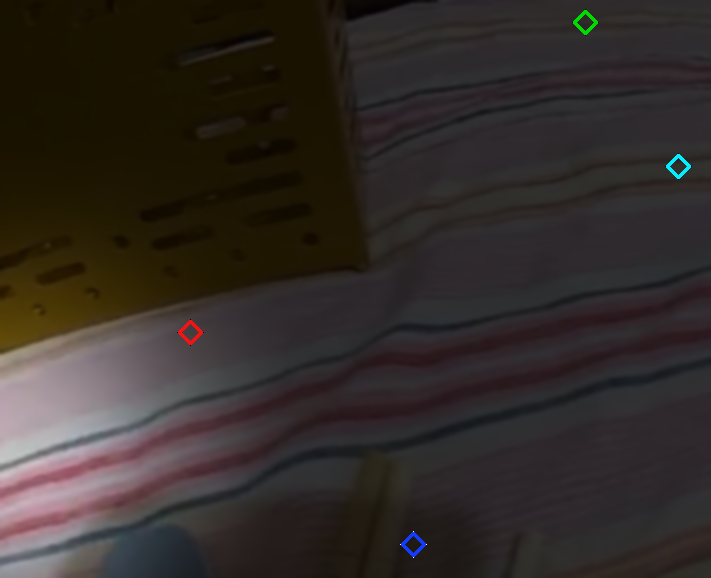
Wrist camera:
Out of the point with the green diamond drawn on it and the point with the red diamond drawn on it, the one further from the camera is the point with the green diamond drawn on it.
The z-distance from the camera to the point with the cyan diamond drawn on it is 21.4 centimeters.
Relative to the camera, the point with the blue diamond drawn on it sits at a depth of 12.9 centimeters.
